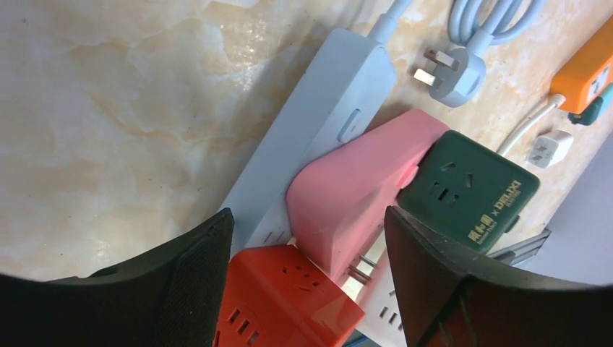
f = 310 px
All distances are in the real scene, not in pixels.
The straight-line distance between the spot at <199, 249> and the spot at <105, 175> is 0.070 m.
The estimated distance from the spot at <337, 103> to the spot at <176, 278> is 0.096 m.
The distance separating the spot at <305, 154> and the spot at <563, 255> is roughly 0.864 m.
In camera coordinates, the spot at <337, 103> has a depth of 0.140 m.
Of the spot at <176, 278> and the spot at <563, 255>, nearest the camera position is the spot at <176, 278>.
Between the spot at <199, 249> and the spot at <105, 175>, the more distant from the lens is the spot at <105, 175>.
